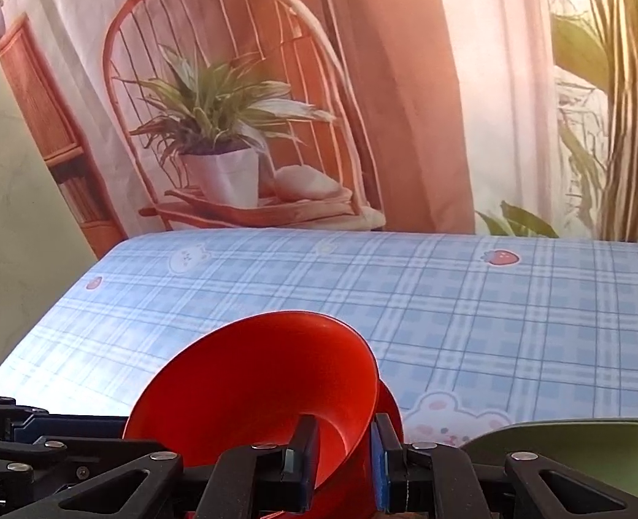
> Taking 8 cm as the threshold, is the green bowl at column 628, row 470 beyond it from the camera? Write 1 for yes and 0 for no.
1
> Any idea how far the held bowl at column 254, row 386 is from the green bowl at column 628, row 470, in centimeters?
18.7 cm
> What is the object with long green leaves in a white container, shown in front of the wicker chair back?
A potted plant
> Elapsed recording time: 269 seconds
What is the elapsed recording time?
269 seconds
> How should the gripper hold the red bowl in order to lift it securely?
Grip its rim gently but firmly
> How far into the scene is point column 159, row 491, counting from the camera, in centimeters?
7.1 cm
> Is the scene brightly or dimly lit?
Brightly lit
